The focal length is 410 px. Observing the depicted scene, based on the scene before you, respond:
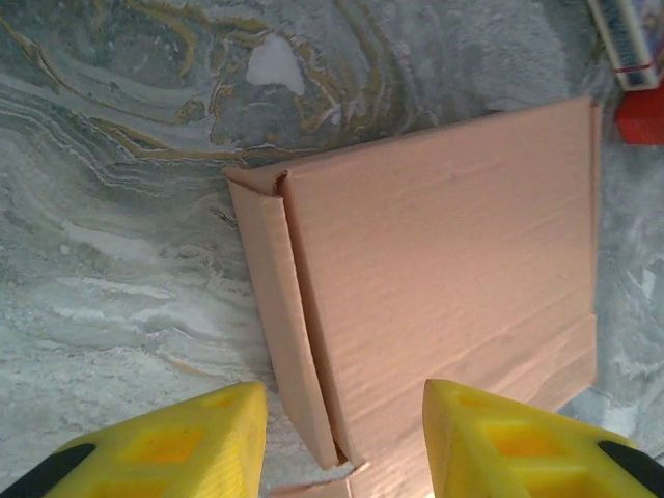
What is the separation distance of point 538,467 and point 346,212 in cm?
7.8

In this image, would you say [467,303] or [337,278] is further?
[467,303]

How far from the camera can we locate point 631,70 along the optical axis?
235 mm

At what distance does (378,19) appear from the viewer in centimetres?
15.6

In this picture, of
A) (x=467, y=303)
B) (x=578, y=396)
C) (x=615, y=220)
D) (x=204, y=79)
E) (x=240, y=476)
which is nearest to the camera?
(x=240, y=476)

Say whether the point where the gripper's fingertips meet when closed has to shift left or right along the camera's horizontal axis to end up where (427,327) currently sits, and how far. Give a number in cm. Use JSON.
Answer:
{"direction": "right", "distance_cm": 3.0}

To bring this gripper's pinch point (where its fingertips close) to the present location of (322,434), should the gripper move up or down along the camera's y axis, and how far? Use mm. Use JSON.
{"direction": "down", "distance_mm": 26}

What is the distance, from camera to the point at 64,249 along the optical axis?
0.121m

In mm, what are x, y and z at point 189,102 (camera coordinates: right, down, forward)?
(-47, -47, 129)

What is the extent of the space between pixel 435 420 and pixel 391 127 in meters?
0.124

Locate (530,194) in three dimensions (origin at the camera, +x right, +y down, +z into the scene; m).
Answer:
(0.075, -0.021, 0.157)

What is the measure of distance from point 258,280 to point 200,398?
64 millimetres

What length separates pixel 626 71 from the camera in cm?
23.8

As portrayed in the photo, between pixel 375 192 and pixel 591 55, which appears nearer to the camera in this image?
pixel 375 192

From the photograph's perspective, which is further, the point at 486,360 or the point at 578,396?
the point at 578,396

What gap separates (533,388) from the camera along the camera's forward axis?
0.594ft

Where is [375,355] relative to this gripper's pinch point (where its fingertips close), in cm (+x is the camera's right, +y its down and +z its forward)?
(1.1, -0.1, 3.9)

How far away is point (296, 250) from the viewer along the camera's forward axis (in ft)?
0.371

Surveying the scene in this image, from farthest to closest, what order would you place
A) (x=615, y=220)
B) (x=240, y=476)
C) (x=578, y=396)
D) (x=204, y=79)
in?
(x=578, y=396) > (x=615, y=220) > (x=204, y=79) > (x=240, y=476)

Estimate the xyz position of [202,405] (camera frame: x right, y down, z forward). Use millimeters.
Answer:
(-26, 30, 77)

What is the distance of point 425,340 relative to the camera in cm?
14.2

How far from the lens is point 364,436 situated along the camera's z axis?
136 mm

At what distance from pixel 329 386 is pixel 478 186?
0.085 metres

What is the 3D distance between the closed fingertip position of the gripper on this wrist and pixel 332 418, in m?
0.045

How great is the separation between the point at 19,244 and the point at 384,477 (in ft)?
0.457

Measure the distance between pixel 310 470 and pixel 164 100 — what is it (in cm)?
17.1

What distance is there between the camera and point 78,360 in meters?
0.130
